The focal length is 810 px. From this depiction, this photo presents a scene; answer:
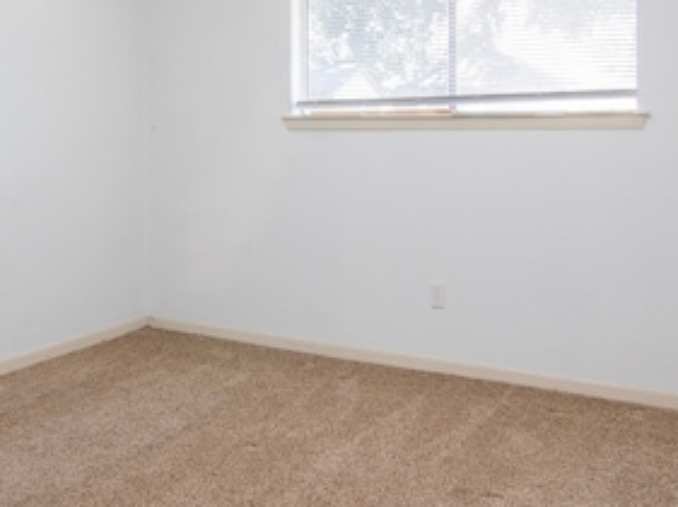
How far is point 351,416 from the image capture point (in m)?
3.32

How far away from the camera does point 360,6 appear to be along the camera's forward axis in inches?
155

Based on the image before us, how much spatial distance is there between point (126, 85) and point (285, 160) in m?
1.03

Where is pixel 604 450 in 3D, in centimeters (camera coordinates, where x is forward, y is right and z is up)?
(304, 89, -65)

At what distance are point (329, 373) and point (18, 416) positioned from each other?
139 centimetres

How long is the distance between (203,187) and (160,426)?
1588 mm

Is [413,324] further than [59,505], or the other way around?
[413,324]

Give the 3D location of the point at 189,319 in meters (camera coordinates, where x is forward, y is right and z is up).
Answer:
(4.55, -0.84, -0.36)

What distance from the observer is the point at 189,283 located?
451 cm

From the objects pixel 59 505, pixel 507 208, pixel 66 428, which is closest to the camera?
pixel 59 505

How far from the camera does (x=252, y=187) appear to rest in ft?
14.0

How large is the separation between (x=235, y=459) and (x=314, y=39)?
7.09 ft

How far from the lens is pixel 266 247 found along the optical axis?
168 inches

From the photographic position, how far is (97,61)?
4146mm

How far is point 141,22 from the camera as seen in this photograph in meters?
4.41

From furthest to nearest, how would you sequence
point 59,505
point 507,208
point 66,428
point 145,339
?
point 145,339 > point 507,208 > point 66,428 > point 59,505

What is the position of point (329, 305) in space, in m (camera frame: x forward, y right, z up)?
(4.15, -0.06, -0.24)

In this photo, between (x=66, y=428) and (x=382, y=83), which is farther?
(x=382, y=83)

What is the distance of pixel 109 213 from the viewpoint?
4323mm

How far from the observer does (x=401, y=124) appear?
12.6 feet

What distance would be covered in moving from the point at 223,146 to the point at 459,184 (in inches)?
51.8

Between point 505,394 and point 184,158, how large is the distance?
2056mm

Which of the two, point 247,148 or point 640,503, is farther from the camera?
point 247,148
